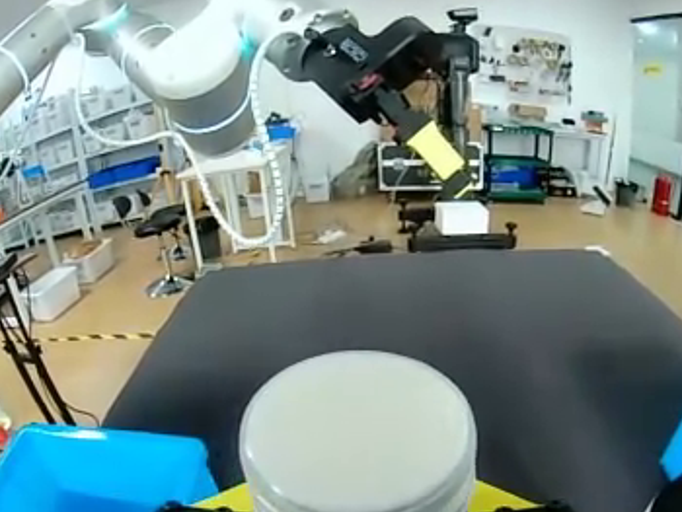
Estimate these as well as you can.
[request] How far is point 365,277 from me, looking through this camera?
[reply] Roughly 57.1 cm.
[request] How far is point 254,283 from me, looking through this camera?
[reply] 58.6 cm or so.
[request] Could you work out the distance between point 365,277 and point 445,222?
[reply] Looks like 193.8 cm.
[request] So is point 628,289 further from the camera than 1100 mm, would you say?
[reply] no
